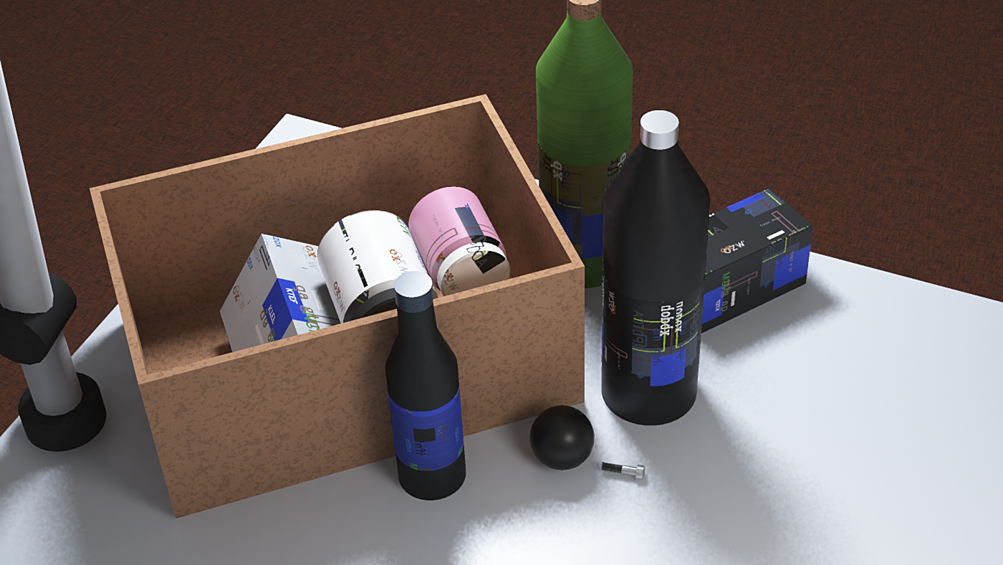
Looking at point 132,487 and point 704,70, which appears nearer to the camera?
point 132,487

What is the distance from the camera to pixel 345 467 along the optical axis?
142.4 centimetres

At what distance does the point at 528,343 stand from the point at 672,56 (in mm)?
1723

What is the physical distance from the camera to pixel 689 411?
4.799 feet

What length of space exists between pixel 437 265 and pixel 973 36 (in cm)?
194.9

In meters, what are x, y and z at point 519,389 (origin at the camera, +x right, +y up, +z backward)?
(0.016, -0.096, -1.435)

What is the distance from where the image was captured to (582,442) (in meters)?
1.386

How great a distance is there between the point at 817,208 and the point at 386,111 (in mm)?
800

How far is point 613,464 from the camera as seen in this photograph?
141.0cm

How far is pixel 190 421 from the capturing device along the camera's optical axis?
1324 millimetres

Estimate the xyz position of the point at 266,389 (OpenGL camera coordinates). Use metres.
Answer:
(-0.194, -0.089, -1.329)

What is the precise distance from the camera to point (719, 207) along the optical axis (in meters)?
2.707

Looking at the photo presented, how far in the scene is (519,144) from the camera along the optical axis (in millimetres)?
2850

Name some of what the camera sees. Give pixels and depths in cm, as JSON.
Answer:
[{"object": "bolt", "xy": [625, 469], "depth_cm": 140.4}]

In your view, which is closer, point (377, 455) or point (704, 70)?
point (377, 455)

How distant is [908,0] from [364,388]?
6.845 feet

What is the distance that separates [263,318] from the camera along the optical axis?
1.445m

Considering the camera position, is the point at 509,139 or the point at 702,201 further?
the point at 509,139
